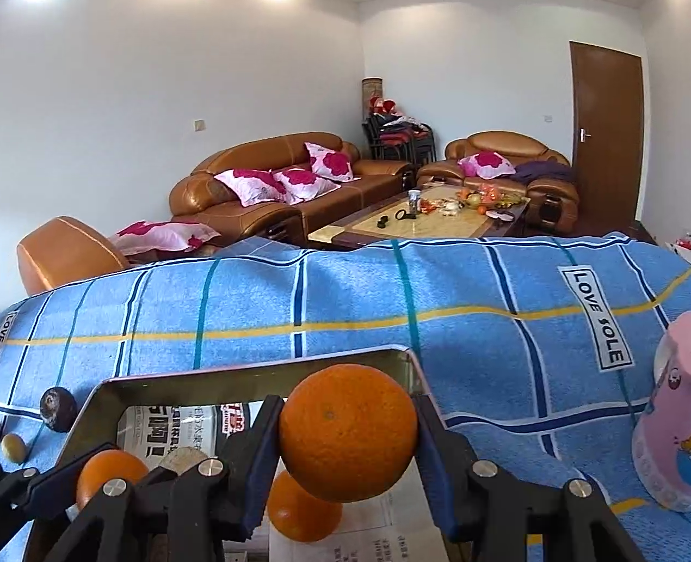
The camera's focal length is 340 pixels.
[INFO] depth reading for the bigger orange located at (349, 442): 0.09 metres.
[INFO] farther target (the spot at pixel (224, 164), the spot at pixel (190, 471)): The spot at pixel (224, 164).
[INFO] the spot at pixel (351, 110) distance from lens: 3.75 metres.
[INFO] range the bigger orange located at (349, 442) to the spot at pixel (503, 221): 1.66 metres.
[INFO] measured depth of the spot at pixel (456, 369): 0.19 metres.
[INFO] estimated 3D distance, the spot at pixel (190, 471) to the spot at pixel (456, 369): 0.17 metres.
[INFO] distance from camera to the spot at pixel (365, 95): 3.85 metres.
